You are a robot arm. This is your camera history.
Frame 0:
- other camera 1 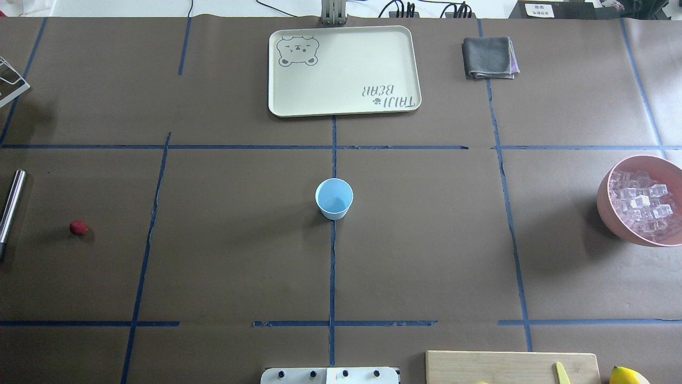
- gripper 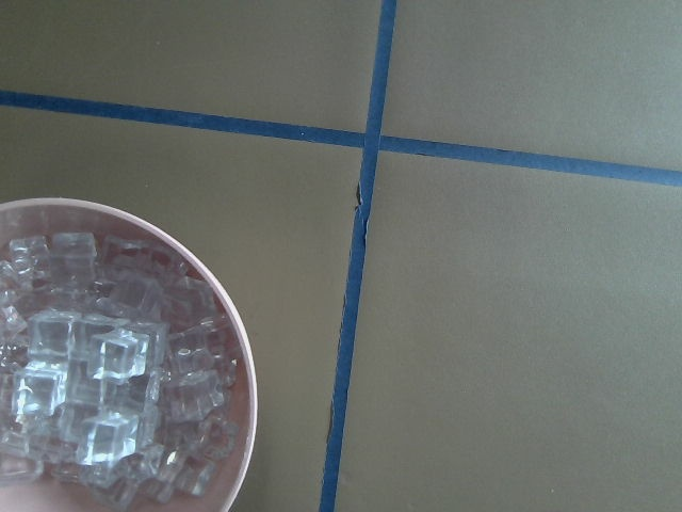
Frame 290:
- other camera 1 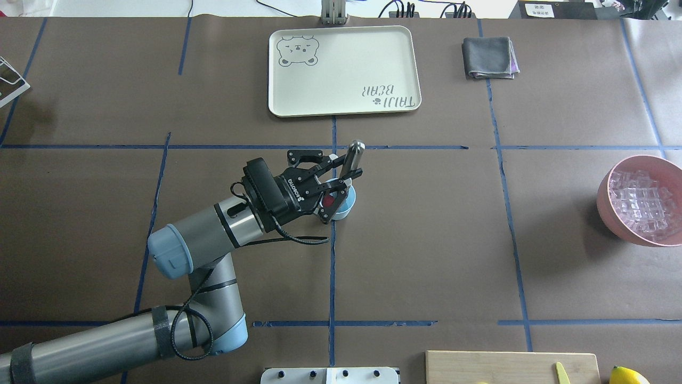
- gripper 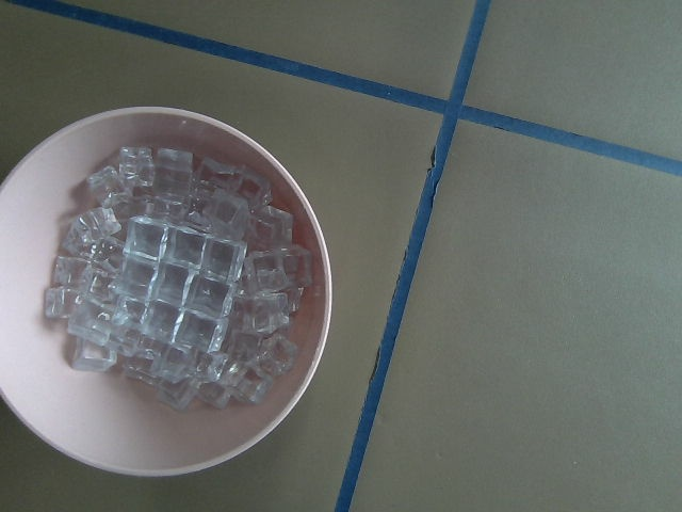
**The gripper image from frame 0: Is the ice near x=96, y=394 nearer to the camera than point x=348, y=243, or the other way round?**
The ice near x=96, y=394.

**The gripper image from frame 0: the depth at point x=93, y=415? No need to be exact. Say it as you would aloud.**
Twenty-eight centimetres.

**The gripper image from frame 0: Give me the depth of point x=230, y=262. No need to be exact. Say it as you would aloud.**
Thirty-three centimetres.

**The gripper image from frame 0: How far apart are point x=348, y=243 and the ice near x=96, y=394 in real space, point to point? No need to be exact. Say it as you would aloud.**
Eighteen centimetres.

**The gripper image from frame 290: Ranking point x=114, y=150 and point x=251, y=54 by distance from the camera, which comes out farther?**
Point x=251, y=54.

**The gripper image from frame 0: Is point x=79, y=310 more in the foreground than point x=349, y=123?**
Yes.

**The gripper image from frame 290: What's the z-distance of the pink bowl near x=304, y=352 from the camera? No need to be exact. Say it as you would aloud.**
Thirty centimetres.

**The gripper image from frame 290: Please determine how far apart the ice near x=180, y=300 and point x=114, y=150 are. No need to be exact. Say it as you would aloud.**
Ten centimetres.

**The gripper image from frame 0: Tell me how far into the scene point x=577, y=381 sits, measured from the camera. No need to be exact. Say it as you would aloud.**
Thirty-four centimetres.

